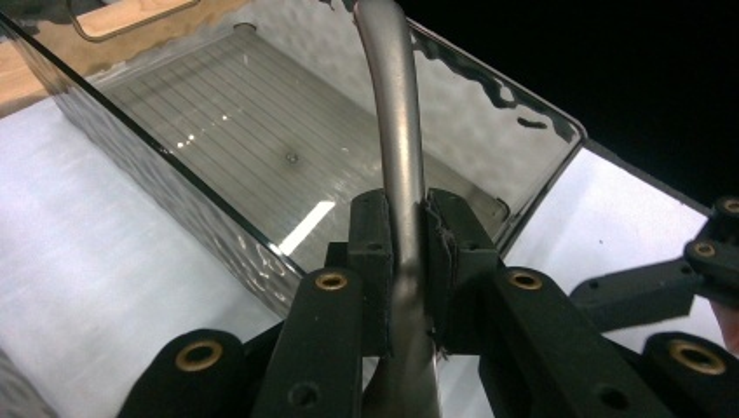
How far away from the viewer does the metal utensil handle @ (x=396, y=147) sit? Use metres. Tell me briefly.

The metal utensil handle @ (x=396, y=147) sits 0.096 m from the camera.

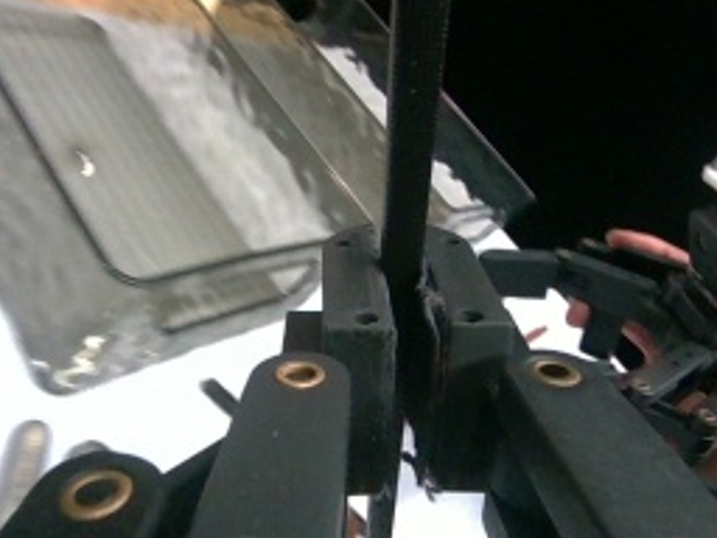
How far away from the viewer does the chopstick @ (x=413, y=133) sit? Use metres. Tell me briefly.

The chopstick @ (x=413, y=133) sits 0.078 m from the camera.

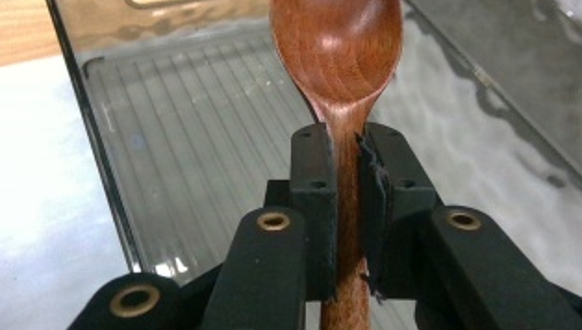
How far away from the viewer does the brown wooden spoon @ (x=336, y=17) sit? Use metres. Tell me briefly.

The brown wooden spoon @ (x=336, y=17) sits 0.105 m from the camera.

